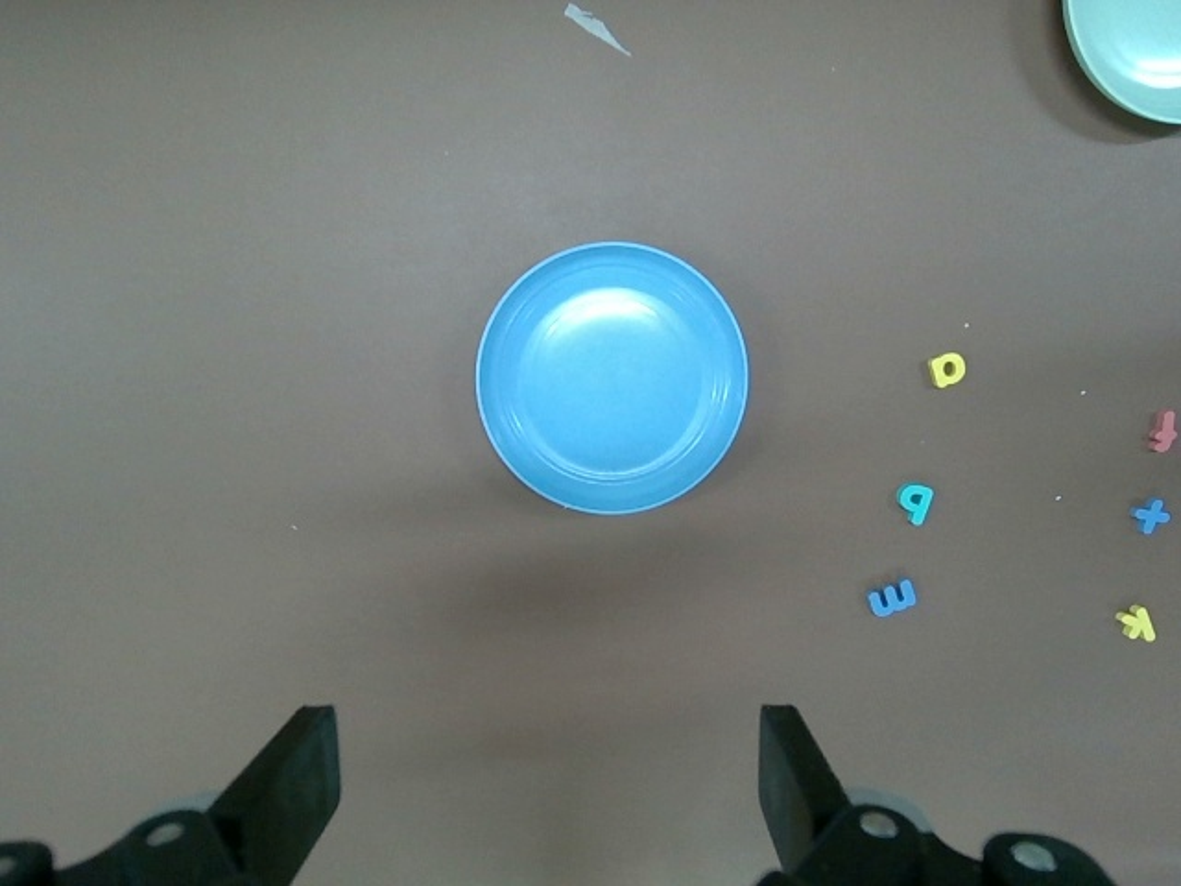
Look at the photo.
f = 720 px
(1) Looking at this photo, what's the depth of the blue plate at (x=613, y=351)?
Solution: Around 0.533 m.
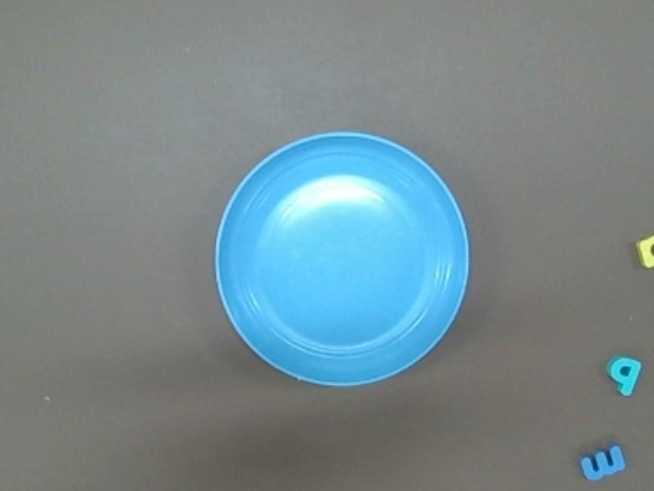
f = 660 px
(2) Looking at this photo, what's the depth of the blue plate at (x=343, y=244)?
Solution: Around 0.530 m.
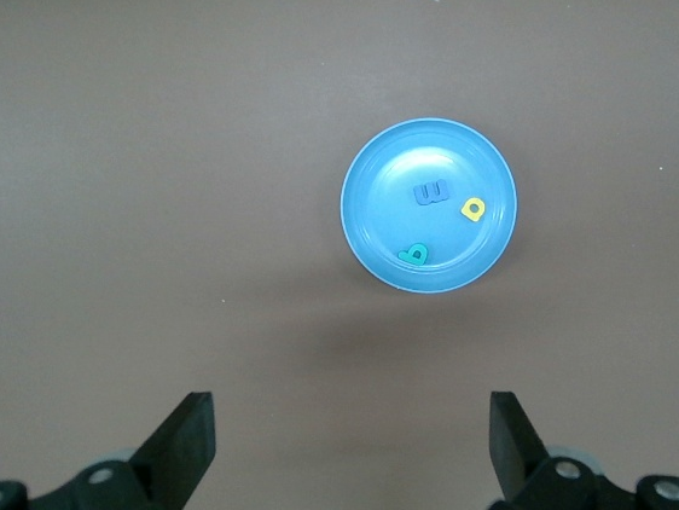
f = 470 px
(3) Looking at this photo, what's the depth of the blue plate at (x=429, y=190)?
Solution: Around 0.541 m.
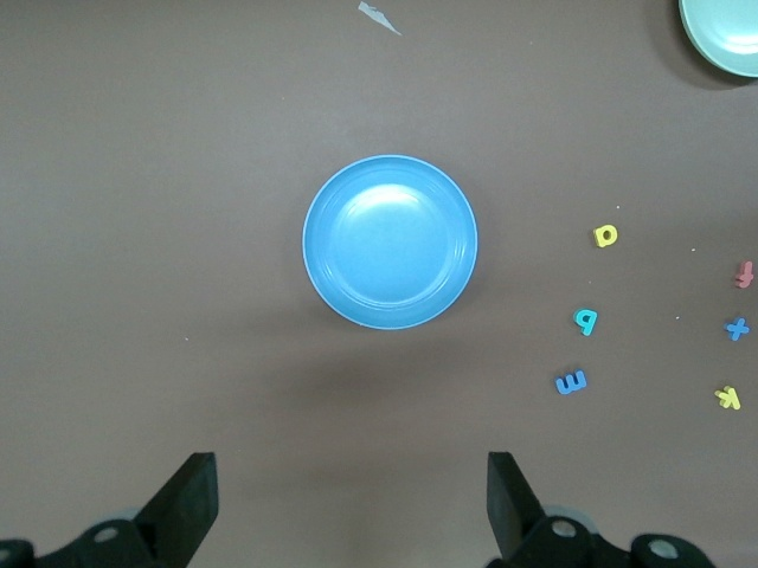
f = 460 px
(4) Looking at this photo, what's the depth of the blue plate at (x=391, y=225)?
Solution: Around 0.532 m.
